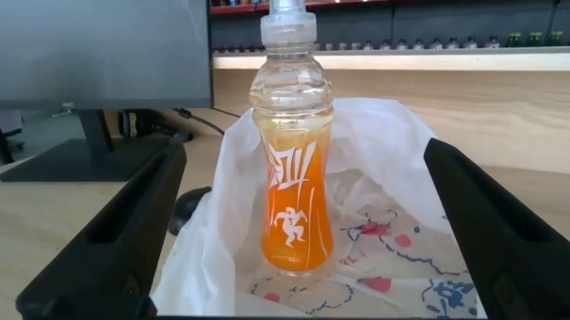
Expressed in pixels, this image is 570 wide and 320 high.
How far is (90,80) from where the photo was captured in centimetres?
54.1

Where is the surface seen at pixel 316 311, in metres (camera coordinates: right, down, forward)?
(0.027, 0.128, 0.261)

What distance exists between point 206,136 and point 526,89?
1.924ft

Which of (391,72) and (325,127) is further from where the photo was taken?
(391,72)

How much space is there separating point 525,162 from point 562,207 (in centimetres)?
11.7

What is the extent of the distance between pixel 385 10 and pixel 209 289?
190.8cm

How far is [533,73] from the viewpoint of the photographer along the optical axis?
17.34 inches

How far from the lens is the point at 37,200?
476 millimetres

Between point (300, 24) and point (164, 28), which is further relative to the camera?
point (164, 28)

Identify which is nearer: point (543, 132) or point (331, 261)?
point (331, 261)

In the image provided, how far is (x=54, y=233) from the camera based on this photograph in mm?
394

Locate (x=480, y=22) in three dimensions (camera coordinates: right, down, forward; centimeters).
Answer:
(102.1, -72.3, 161.7)

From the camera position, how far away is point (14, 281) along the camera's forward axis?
32.0cm

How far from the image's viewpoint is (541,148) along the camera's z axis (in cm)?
47.5

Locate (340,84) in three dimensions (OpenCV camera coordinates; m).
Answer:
(0.098, -0.133, 0.545)

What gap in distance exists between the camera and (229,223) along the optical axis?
0.940 feet

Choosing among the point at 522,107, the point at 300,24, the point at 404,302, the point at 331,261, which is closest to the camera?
the point at 300,24

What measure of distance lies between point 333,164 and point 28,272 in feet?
1.185

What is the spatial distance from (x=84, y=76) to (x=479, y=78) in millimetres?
648

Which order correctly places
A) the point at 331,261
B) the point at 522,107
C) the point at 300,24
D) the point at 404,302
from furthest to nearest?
the point at 522,107 → the point at 331,261 → the point at 404,302 → the point at 300,24

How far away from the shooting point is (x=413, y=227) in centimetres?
34.5

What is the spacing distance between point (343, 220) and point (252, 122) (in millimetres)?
160

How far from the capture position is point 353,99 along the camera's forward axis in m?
0.348
